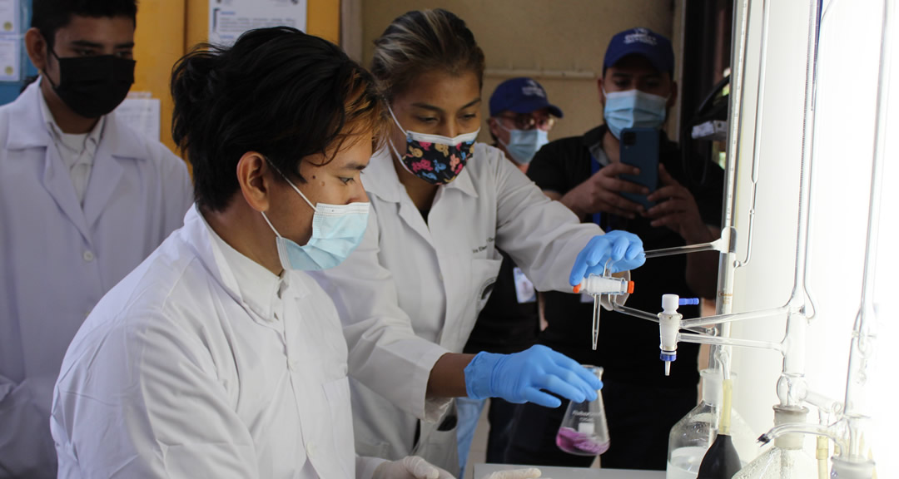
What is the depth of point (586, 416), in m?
1.428
